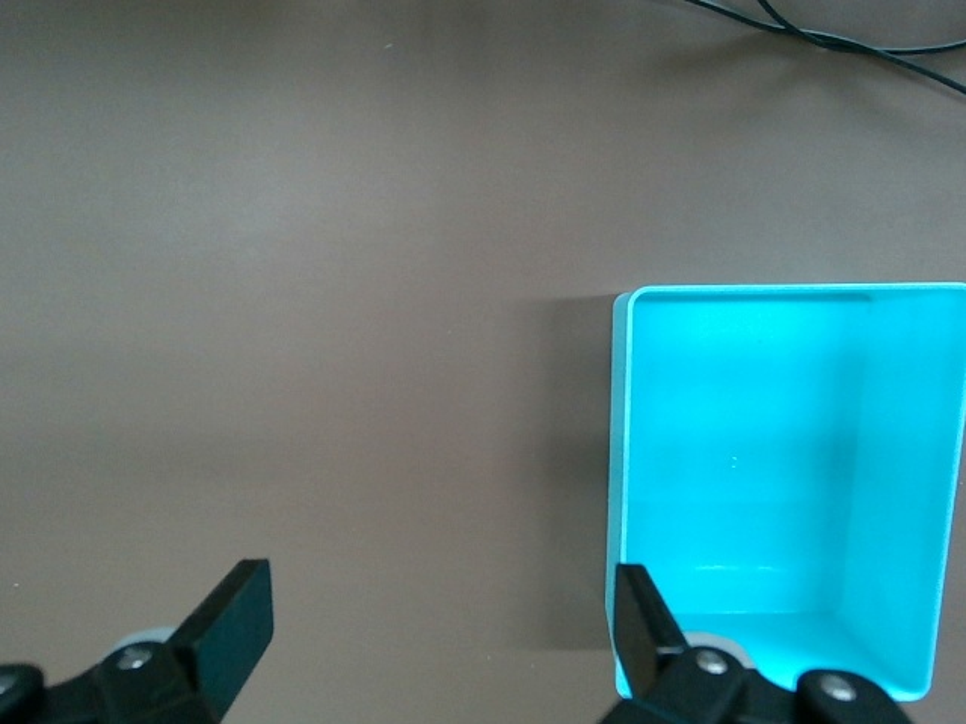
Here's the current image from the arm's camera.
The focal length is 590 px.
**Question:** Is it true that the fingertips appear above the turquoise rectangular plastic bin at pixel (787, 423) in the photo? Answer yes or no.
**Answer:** No.

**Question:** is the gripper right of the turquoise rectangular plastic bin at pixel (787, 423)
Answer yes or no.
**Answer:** No

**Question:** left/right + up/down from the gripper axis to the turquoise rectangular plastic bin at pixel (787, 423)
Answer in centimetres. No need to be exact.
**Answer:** Go 28 centimetres to the right and 3 centimetres down.

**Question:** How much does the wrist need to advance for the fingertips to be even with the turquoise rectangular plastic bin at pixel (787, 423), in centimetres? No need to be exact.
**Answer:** It's 34 centimetres.

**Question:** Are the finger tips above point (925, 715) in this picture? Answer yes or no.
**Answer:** Yes.

